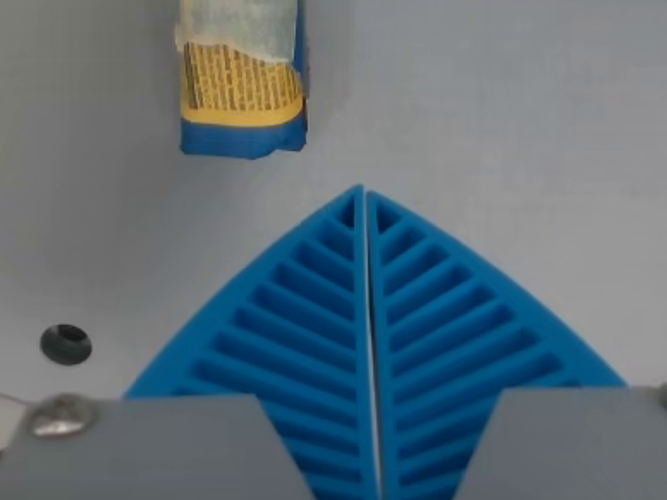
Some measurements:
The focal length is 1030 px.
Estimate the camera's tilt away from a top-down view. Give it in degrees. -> About 31°
